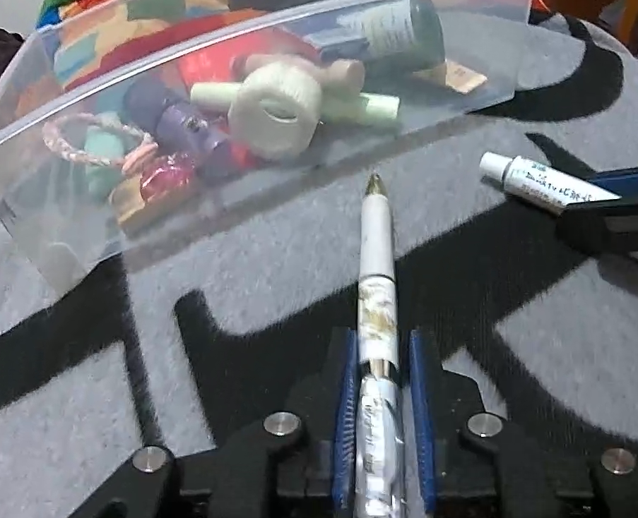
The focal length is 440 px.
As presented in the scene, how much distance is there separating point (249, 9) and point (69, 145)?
0.607ft

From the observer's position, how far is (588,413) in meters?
0.10

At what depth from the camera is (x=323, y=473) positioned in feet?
0.23

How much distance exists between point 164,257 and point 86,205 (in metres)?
0.04

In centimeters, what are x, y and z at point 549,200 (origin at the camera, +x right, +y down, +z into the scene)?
(8.5, -2.2, 14.4)

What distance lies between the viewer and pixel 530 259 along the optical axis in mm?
139

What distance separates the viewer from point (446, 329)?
129mm

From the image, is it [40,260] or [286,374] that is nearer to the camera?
[286,374]

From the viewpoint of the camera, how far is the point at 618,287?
0.12 m

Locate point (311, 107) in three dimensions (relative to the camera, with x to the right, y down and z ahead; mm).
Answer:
(-4, -59, 163)

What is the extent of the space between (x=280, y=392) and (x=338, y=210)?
7.6 cm

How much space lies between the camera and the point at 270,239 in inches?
6.49

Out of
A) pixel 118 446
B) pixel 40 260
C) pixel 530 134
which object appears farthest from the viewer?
pixel 530 134

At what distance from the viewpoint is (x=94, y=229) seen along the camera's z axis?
0.16 meters

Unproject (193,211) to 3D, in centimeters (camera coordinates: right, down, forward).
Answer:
(-5.2, -1.9, 17.4)

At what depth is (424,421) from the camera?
82 millimetres

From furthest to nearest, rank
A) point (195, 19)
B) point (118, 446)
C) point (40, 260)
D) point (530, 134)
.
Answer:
point (195, 19) → point (530, 134) → point (40, 260) → point (118, 446)

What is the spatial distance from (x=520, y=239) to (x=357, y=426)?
0.302 feet

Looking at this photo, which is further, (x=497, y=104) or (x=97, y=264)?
(x=497, y=104)

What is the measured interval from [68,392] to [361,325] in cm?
10.7

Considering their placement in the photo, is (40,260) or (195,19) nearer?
(40,260)

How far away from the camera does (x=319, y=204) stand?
173 millimetres

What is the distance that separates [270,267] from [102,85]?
0.09 metres
